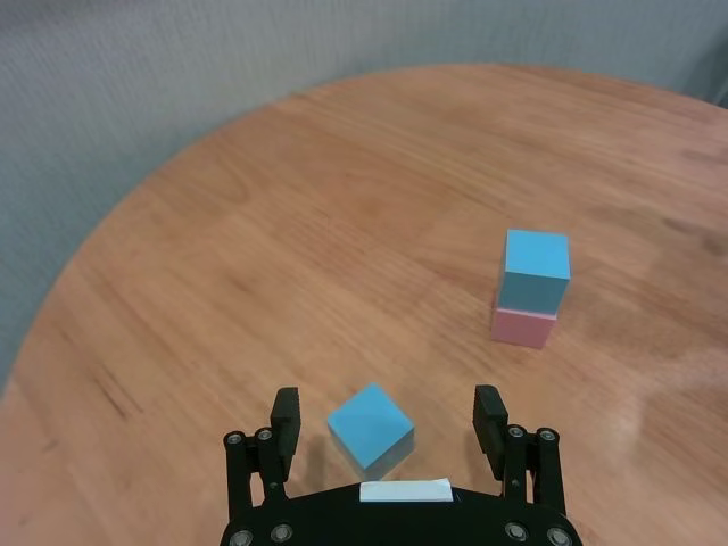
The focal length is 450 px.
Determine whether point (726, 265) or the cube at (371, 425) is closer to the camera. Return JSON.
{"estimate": "cube at (371, 425)"}

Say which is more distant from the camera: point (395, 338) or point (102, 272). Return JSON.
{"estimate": "point (102, 272)"}

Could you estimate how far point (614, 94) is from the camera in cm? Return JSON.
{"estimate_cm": 41.1}

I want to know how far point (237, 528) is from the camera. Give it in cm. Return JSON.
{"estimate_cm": 9.8}

